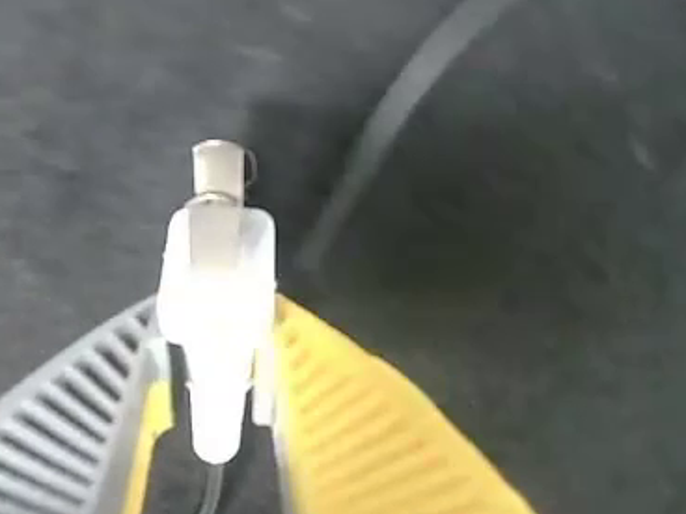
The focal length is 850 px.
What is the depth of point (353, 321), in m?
0.132
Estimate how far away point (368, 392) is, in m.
0.105
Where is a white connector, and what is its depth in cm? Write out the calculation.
Location: (215, 302)
Opposite edges: (157, 301), (274, 301)
Size in pixels = 274 - 157 = 117 px
Physical size: about 1.6 cm
Distance = focal length * physical size / size in pixels = 850 * 1.6 / 117 = 11.6 cm
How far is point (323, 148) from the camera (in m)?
0.118
